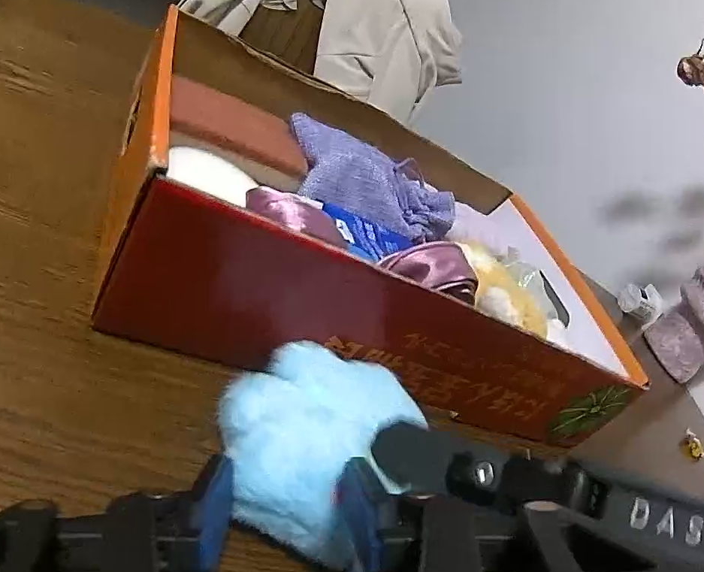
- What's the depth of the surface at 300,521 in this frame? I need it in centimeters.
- 15.5 cm
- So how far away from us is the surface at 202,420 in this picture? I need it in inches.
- 7.5 in
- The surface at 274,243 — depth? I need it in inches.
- 7.0 in
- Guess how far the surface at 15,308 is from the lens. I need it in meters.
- 0.172 m
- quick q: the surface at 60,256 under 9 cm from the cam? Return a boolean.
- false
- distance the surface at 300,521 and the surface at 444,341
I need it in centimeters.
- 10.7 cm
